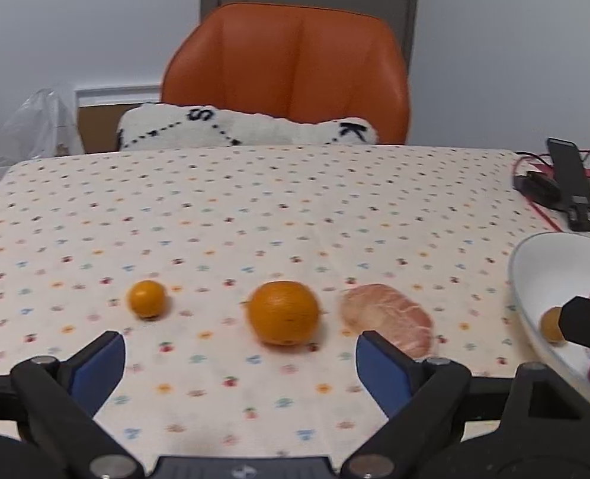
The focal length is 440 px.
depth of point x=573, y=190
Roughly is fine. Don't use digits.

four hundred fifty-two millimetres

Distance of point x=345, y=79 relative to point x=72, y=438? Roughly is fine. Don't use digits.

eight hundred twelve millimetres

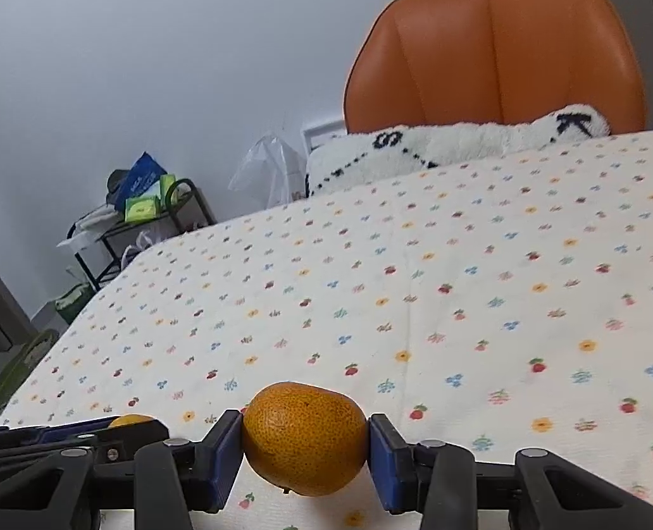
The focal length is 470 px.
depth of point x=154, y=393
Roughly is fine. Don't use digits.

two hundred sixty-nine millimetres

Distance of point x=183, y=405 relative to point x=155, y=11? Roughly is fine. Don't use digits.

one thousand seven hundred seven millimetres

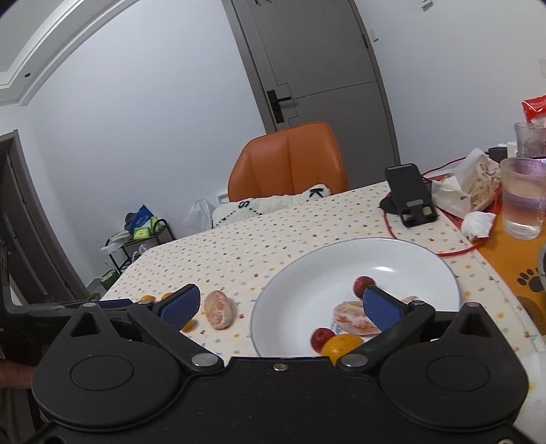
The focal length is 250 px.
depth of point x=434, y=379
Roughly is fine. Don't use digits.

forty-three millimetres

Distance of point x=362, y=67 relative to point x=446, y=251? Roughly is fine. Don't use digits.

one thousand six hundred fifty-six millimetres

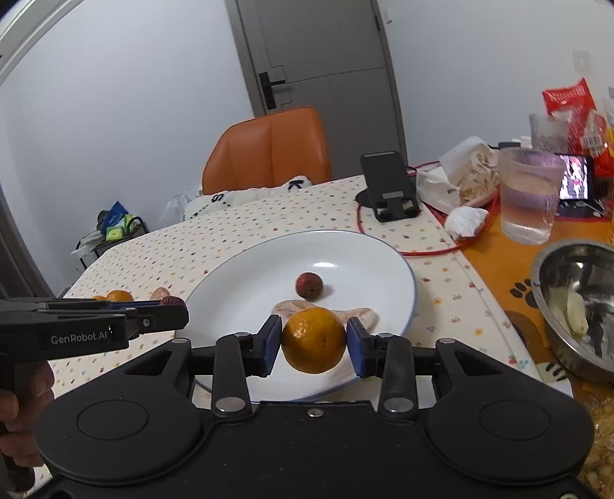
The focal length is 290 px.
depth of point x=528, y=330
Roughly is fine. Don't use digits.

one hundred eighty-two millimetres

Distance of point x=366, y=276 relative to point x=208, y=172? Roughly is fine. Don't use digits.

eight hundred ten millimetres

